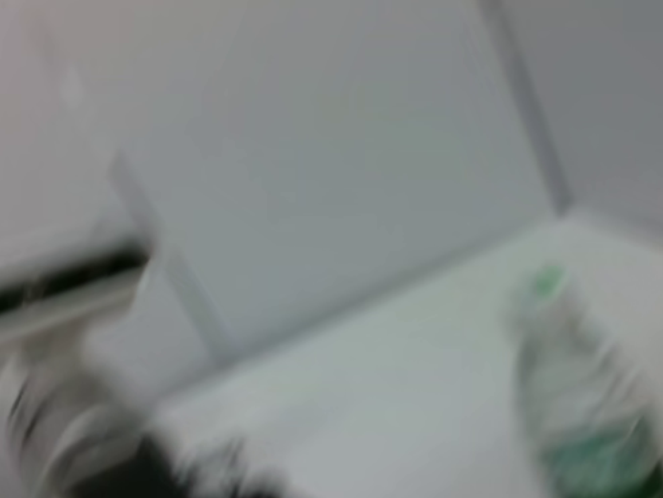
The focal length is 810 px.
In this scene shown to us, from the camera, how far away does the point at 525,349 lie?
1.167 feet

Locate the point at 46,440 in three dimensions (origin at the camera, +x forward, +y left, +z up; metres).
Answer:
(0.391, 0.133, -0.090)

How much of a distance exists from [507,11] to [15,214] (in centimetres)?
49.3

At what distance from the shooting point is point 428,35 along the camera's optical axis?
795 mm

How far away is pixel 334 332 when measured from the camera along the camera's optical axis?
823 millimetres

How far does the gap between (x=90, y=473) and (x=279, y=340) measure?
474 mm

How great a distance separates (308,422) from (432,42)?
15.20 inches

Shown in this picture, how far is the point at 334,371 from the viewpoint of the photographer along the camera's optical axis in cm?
74.5

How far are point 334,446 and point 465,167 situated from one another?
0.34 metres

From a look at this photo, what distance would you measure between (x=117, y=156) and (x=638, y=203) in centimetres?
47.5

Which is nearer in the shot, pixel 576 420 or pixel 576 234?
pixel 576 420

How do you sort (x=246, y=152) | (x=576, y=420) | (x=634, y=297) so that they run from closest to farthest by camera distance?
1. (x=576, y=420)
2. (x=634, y=297)
3. (x=246, y=152)

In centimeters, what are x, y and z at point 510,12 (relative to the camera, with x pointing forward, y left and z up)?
(77.7, -17.2, 22.8)

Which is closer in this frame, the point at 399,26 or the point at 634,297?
the point at 634,297

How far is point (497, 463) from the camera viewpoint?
0.53 meters

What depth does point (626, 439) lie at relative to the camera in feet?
1.15

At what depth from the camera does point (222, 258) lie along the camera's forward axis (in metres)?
0.80

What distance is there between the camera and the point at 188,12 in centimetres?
73.3

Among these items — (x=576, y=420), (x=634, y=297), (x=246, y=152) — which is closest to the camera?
(x=576, y=420)

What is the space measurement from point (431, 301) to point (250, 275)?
0.597ft

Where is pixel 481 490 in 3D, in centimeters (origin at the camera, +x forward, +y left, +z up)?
(51.5, -9.5, -15.4)

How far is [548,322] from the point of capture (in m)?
0.34

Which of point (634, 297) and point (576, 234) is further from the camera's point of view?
point (576, 234)
